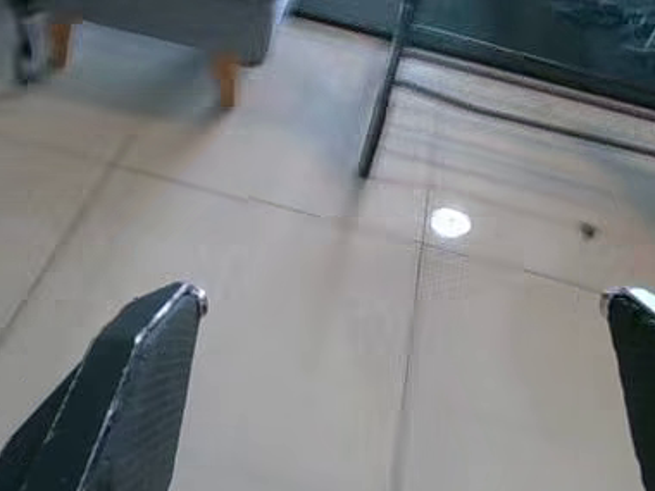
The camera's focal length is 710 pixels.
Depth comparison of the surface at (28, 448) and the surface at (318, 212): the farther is the surface at (318, 212).
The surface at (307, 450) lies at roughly 35.6 inches from the camera.
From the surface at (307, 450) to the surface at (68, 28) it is 32.6 inches.
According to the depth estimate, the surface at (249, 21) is 43.4 inches from the camera.
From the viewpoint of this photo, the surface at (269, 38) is 44.6 inches away.
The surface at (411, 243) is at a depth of 44.7 inches.
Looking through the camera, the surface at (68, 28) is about 48.0 inches away.
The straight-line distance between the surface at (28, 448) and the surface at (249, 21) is 43.3 inches.
